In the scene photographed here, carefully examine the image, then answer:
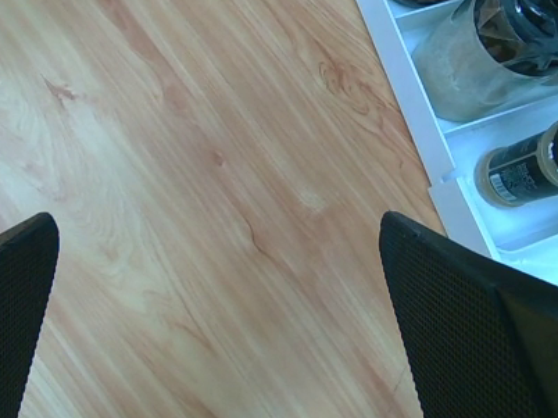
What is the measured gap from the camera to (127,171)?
0.336 m

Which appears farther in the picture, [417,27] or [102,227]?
[417,27]

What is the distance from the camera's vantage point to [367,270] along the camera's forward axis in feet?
1.167

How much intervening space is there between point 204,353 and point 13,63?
0.223m

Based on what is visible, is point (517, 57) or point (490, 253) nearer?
point (517, 57)

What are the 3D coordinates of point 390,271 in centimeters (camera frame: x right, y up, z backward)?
(3.0, -1.6, -15.1)

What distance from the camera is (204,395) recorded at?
32.9cm

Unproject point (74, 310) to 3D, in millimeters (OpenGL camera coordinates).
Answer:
(-124, -61, -320)

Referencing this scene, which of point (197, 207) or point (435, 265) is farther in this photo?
point (197, 207)

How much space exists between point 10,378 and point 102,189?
8.91 inches

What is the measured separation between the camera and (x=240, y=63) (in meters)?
0.358

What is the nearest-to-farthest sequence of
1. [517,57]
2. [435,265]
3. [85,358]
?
[435,265] → [517,57] → [85,358]

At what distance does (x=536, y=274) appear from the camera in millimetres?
372

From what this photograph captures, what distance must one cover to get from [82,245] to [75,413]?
98mm

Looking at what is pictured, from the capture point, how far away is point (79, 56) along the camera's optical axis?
33.9 centimetres

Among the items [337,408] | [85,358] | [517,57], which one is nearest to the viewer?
[517,57]

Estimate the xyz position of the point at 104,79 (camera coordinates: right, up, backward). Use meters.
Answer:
(-0.115, 0.085, -0.340)

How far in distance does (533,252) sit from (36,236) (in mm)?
331

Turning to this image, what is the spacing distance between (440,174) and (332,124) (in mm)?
76

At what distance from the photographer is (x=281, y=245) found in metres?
0.348

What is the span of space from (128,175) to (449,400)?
0.262 m

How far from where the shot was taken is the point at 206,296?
0.336 m

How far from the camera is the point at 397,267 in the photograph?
145 mm
